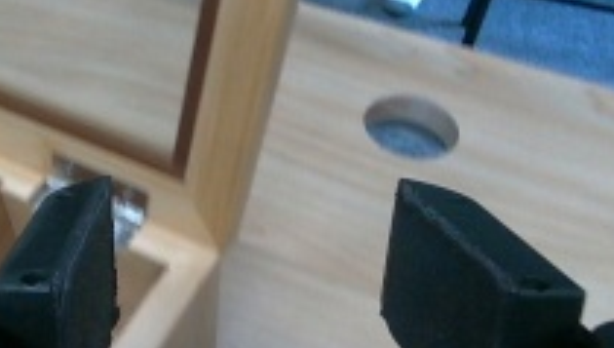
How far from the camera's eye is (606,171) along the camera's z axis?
1.152ft

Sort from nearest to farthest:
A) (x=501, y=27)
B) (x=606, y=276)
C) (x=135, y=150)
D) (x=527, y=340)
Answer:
(x=527, y=340) < (x=135, y=150) < (x=606, y=276) < (x=501, y=27)

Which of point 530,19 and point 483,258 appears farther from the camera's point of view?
point 530,19

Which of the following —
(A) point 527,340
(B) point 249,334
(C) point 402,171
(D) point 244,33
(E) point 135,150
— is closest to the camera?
(A) point 527,340

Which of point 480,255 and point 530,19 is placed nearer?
point 480,255

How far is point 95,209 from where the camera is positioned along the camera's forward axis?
0.087 meters

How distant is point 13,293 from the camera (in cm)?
6.6

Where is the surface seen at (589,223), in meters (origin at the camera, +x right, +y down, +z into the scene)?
(0.129, 0.024, 0.324)

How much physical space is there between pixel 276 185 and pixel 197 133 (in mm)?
133

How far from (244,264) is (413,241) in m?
0.193

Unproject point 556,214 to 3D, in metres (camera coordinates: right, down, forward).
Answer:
(0.115, 0.020, 0.325)

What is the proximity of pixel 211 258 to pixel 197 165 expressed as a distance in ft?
0.096

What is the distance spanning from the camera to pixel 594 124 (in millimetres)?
376

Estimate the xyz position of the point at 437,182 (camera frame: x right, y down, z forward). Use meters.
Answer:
(0.062, 0.005, 0.331)

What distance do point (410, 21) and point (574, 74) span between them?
35.1 centimetres

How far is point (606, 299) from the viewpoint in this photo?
0.295 meters

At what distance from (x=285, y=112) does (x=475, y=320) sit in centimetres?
28.0

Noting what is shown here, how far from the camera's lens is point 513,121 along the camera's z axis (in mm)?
369

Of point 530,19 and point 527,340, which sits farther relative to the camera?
point 530,19

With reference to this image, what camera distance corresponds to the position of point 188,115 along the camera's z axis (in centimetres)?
18.3

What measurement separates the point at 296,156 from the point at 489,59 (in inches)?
5.79

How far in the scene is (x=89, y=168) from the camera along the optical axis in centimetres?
19.9

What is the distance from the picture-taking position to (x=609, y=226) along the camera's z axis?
0.325m
